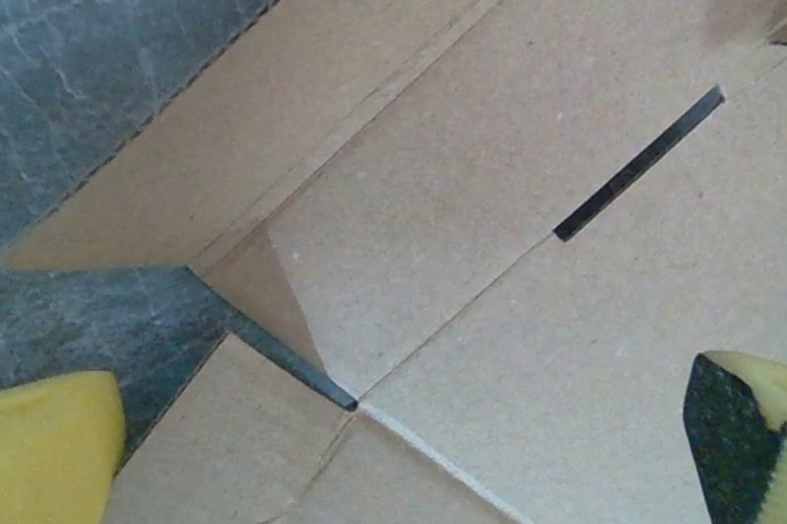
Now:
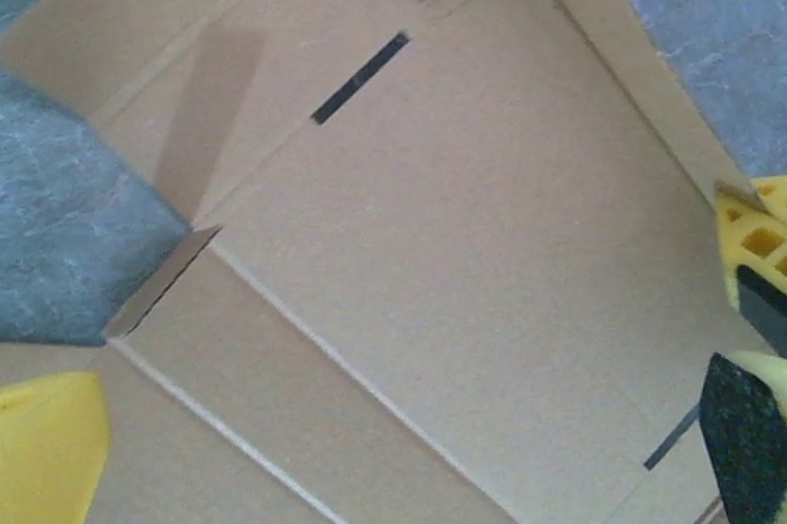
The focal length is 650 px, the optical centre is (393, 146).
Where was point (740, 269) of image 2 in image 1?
moved
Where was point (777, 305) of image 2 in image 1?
moved
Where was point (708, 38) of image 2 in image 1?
out of view
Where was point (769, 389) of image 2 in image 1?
on the gripper
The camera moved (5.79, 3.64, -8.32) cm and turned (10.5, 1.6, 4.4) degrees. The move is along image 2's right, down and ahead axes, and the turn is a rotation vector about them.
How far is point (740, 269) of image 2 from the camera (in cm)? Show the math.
Same point in image 1: it moved, so can't triangulate
Estimated depth ≈ 20.2 cm
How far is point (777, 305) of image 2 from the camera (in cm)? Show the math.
Same point in image 1: it moved, so can't triangulate
Estimated depth ≈ 18.7 cm
